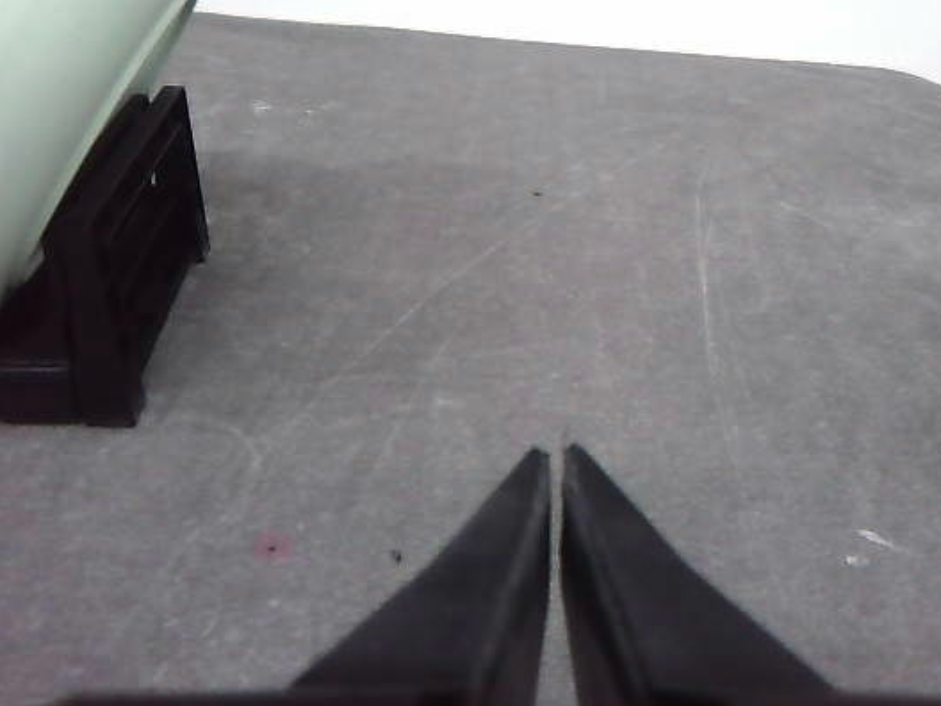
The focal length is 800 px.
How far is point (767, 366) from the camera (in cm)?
34.3
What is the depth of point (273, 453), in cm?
27.6
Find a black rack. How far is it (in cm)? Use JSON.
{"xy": [61, 355], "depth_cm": 26.8}
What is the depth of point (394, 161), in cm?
47.2
